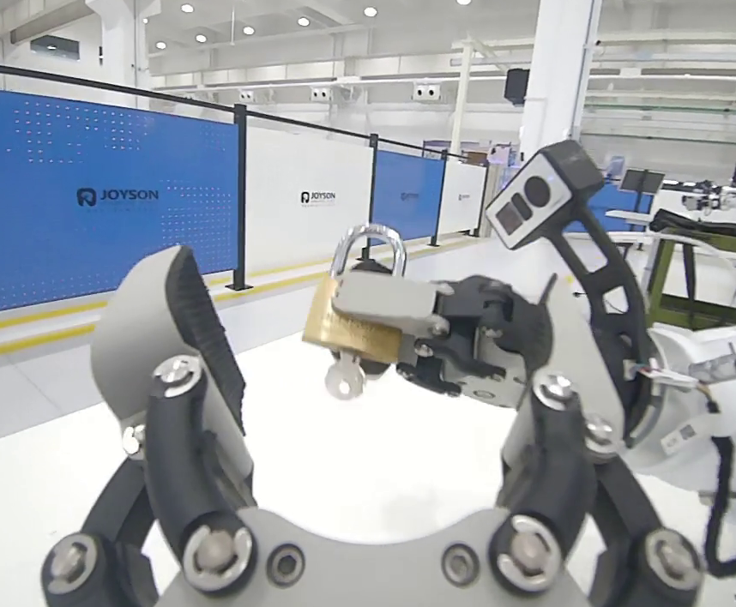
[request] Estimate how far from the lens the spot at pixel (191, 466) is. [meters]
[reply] Roughly 0.082 meters from the viewpoint.
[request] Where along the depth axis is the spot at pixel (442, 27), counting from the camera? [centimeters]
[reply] That's 633.3 centimeters.
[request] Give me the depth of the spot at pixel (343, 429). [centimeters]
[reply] About 47.4 centimeters from the camera.
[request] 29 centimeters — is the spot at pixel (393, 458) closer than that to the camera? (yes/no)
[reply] No.
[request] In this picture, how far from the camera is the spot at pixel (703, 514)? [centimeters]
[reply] The spot at pixel (703, 514) sits about 36.6 centimeters away.
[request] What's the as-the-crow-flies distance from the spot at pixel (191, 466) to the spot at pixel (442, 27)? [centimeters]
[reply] Just about 784.4 centimeters.
